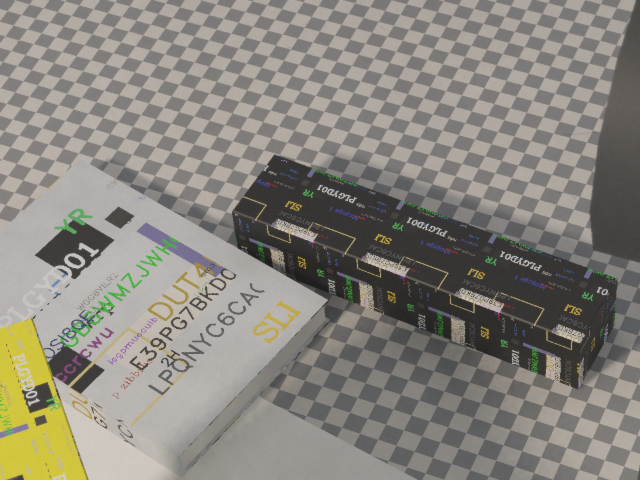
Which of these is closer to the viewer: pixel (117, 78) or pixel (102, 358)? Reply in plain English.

Measured from the camera, the closer of pixel (117, 78) and pixel (102, 358) is pixel (102, 358).

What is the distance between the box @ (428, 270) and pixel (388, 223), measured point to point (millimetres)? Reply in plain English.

The box @ (428, 270) and pixel (388, 223) sit about 38 mm from each other.

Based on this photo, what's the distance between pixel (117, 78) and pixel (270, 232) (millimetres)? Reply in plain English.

The Euclidean distance from pixel (117, 78) to pixel (270, 232) measures 187 mm.

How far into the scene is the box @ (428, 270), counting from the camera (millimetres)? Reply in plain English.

The depth at the box @ (428, 270) is 1030 mm.

